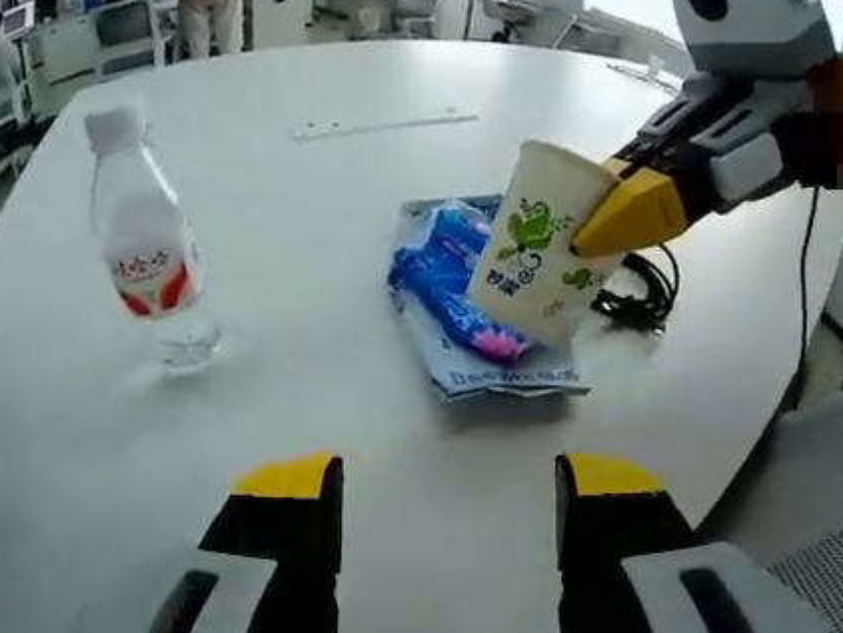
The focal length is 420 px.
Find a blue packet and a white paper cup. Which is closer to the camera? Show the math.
Blue packet: at (434, 268), depth ~ 31.5 cm
White paper cup: at (532, 286), depth ~ 17.9 cm
Depths: 17.9 < 31.5
Closer to the camera: white paper cup
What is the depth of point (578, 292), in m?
0.180
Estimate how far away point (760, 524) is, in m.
0.196
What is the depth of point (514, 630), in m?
0.153
